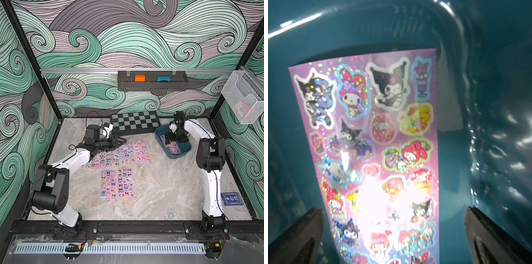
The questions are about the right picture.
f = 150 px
Q1. Can you confirm the jaws are lined up with the sticker sheet at pixel <370, 114> to within 30 mm?
A1. nope

Q2. Distance from the jaw tips to the sticker sheet at pixel <370, 114> along the approach axis? Answer in a sentence.
A2. In the pointing direction, the distance still to close between the jaws and the sticker sheet at pixel <370, 114> is 26 mm.

